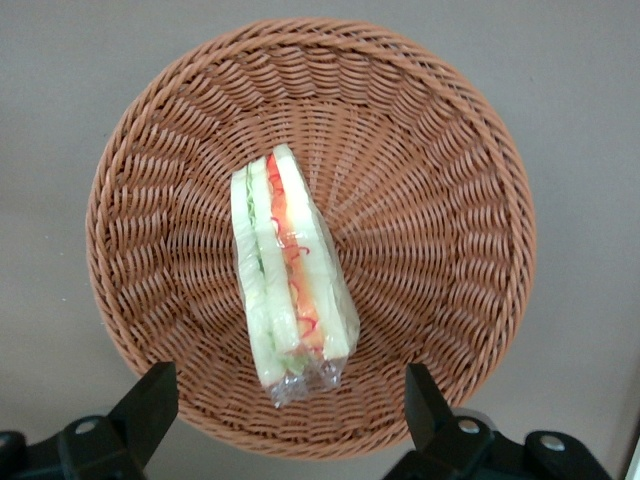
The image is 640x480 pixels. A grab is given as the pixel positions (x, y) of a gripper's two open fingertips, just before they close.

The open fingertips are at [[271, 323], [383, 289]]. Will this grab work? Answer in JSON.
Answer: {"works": false, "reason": "finger_hits_object"}

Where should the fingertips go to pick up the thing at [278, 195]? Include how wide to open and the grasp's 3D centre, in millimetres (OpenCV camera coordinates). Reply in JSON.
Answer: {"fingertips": [[245, 335], [355, 294]], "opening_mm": 64, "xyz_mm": [-12, 37, 208]}

